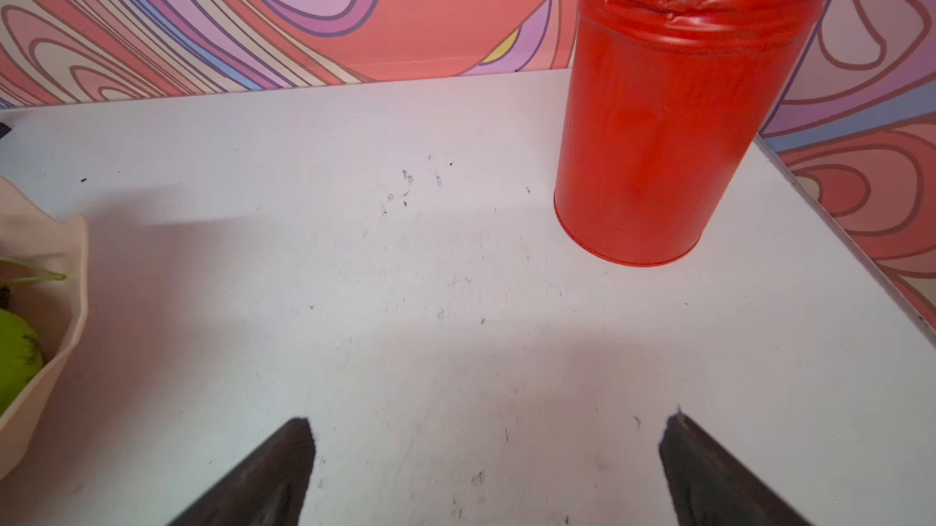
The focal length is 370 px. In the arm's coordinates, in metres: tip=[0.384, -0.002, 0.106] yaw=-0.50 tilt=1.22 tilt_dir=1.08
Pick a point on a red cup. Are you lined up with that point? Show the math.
Red cup: at (689, 47)
Going straight down, the gripper lands at: (493, 503)
Error right in the picture ≈ 0.082 m
Error up in the picture ≈ 0.117 m
Picture right, in the arm's axes = (cos(yaw), sin(yaw)) = (cos(-0.50), sin(-0.50)) = (0.878, -0.479)
Picture up, in the arm's axes = (-sin(yaw), cos(yaw)) = (0.479, 0.878)
Move = error right × picture right + error up × picture up = 0.082 × (0.878, -0.479) + 0.117 × (0.479, 0.878) = (0.128, 0.063) m
Target = tip + move = (0.384, -0.002) + (0.128, 0.063) = (0.512, 0.061) m
Distance to move = √(0.128² + 0.063²) = 0.143 m
Lined up (within 0.02 m)? 0.143 ≥ 0.02, so no
